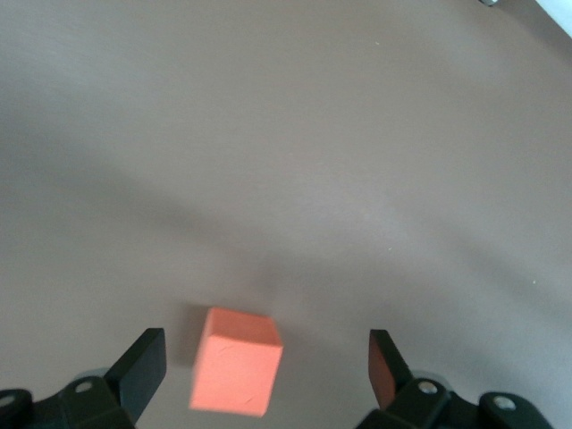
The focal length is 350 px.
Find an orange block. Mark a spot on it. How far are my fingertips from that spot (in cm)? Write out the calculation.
Where the fingertips would meet: at (267, 349), depth ≈ 16.4 cm
Orange block: at (239, 355), depth ≈ 26.5 cm
Ahead = object depth - fingertip depth = 26.5 - 16.4 = 10.1 cm
Right of the fingertips ≈ -2.8 cm
Down from the fingertips ≈ 4.3 cm
Total distance = √(ahead² + right² + down²) = √(10.1² + (-2.8)² + 4.3²) = 11.3 cm
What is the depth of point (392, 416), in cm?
8.6
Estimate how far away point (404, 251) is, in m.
0.352
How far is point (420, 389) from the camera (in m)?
0.105
